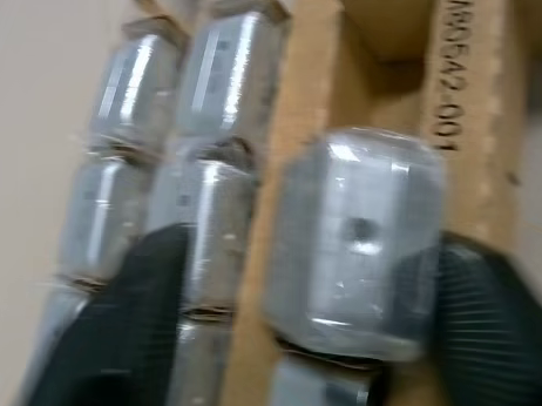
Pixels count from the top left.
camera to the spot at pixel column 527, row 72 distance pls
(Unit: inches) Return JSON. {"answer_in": 5.2}
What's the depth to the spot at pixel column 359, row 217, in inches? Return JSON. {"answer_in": 3.4}
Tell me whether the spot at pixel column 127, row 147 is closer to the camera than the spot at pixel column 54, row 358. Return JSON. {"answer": false}
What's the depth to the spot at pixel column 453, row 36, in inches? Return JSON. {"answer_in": 4.5}
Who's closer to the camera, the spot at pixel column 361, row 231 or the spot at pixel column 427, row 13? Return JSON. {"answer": "spot at pixel column 361, row 231"}
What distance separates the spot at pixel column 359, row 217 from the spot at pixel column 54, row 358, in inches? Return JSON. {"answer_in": 2.2}
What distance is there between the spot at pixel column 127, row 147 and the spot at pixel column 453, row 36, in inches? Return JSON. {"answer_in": 4.2}
